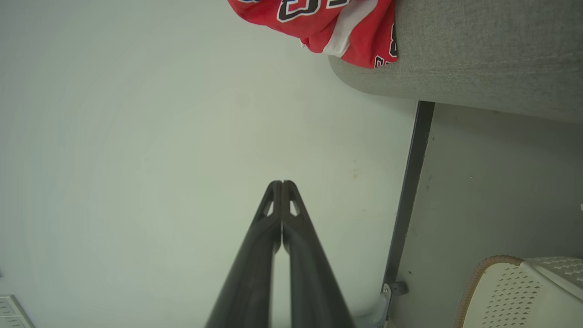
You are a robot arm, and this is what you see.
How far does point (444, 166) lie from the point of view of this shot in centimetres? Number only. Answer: 59.5
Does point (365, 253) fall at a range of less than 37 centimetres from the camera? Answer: nope
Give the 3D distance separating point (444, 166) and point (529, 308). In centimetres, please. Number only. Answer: 34.7
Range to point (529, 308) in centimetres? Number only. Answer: 39.1
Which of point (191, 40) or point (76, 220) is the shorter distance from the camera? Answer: point (191, 40)
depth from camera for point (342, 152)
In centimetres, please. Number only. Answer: 62.1
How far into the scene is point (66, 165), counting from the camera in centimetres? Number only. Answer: 52.2
